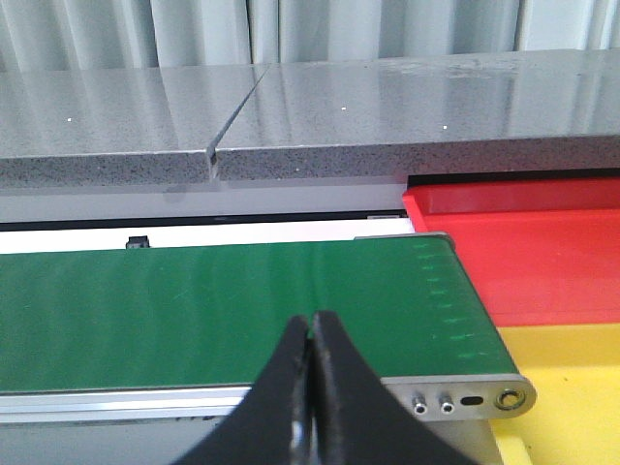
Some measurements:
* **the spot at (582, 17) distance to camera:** 99.5 cm.
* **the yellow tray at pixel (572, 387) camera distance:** 32.5 cm.
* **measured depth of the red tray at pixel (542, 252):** 48.1 cm.
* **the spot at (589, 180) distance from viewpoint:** 53.6 cm.
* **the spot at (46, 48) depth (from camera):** 112.9 cm.
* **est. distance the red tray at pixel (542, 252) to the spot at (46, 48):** 115.3 cm.
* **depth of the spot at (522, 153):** 51.3 cm.
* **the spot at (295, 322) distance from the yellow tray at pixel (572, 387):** 29.7 cm.
